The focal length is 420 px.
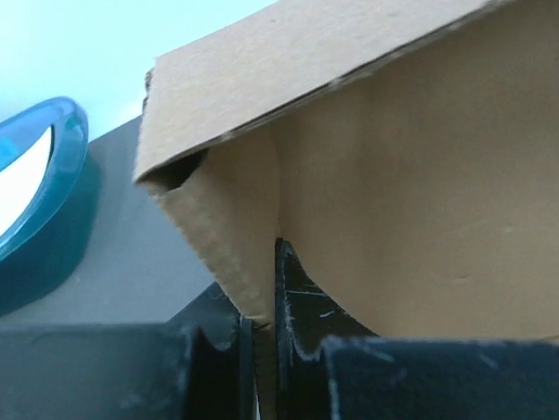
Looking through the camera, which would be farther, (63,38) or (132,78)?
(132,78)

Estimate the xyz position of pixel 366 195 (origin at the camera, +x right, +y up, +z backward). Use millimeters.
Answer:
(36, 6, -176)

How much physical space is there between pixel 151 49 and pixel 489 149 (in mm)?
475

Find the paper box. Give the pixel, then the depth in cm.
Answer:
[432,185], 17.7 cm

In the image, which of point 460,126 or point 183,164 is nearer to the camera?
point 183,164

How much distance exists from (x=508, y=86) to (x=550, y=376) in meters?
0.161

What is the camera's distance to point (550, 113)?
0.559 feet

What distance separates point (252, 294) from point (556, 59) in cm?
15.4

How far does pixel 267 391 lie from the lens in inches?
3.93

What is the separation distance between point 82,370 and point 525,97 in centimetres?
18.5

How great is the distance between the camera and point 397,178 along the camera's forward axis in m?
0.175

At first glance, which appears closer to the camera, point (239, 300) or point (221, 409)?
point (221, 409)

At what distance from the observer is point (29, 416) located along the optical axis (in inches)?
1.19

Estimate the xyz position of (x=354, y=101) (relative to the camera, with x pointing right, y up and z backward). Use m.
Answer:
(0.029, 0.042, -0.162)

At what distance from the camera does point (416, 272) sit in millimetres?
187

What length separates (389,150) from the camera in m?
0.171

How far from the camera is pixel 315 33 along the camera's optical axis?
3.45 inches

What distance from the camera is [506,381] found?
0.105ft
